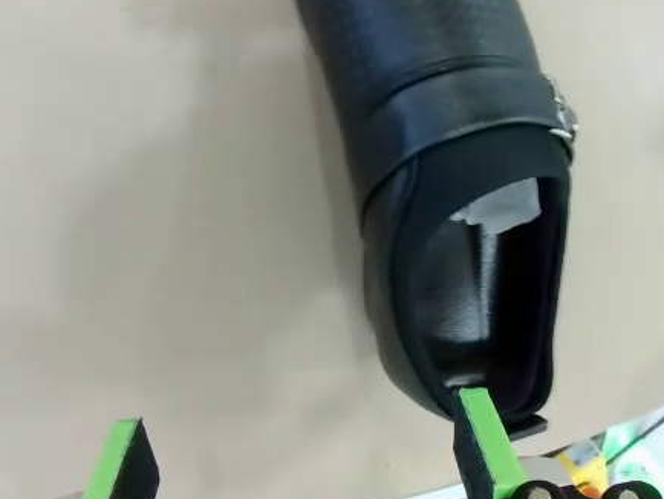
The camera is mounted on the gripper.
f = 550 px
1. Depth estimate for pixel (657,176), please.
roughly 29.4 cm
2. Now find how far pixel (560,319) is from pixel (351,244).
roughly 14.3 cm
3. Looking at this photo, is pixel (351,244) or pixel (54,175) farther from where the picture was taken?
pixel (351,244)
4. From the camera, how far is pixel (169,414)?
roughly 26.9 cm
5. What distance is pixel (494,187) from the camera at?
roughly 15.9 cm
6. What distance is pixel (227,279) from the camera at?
roughly 25.1 cm
